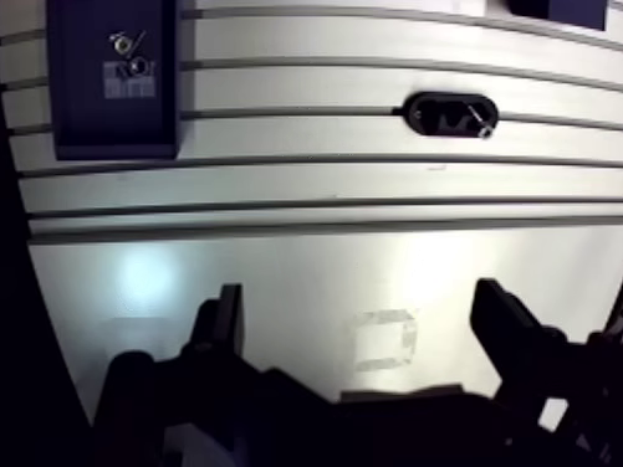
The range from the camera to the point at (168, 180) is 47.6 cm.
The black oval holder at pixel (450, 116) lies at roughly 46.2 cm from the camera.
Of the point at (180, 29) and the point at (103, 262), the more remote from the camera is the point at (103, 262).
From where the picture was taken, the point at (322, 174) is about 49.2 cm away.
